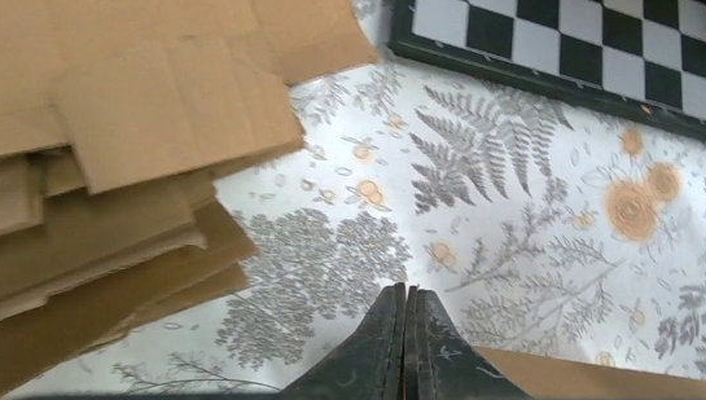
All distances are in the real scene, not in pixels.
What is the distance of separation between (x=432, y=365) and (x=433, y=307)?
34 millimetres

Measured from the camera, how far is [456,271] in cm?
34.2

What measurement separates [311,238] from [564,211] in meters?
0.175

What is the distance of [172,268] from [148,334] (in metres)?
0.055

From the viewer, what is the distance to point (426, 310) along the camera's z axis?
118 millimetres

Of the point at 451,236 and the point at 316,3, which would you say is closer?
the point at 316,3

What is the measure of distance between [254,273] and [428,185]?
121 mm

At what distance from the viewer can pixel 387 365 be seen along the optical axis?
0.088 m

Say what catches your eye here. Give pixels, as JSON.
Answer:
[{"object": "box", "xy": [609, 376]}]

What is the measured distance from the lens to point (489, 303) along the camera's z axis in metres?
0.340

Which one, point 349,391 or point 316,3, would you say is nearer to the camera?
point 349,391

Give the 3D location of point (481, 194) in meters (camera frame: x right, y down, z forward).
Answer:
(0.085, -0.003, 0.362)

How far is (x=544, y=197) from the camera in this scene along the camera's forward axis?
371 millimetres

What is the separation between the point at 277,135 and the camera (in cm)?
25.0

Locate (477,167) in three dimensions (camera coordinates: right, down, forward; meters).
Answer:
(0.084, -0.022, 0.367)

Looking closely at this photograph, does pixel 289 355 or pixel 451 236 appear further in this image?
pixel 451 236

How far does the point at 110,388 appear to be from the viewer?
28.7cm

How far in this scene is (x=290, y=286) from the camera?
320 mm
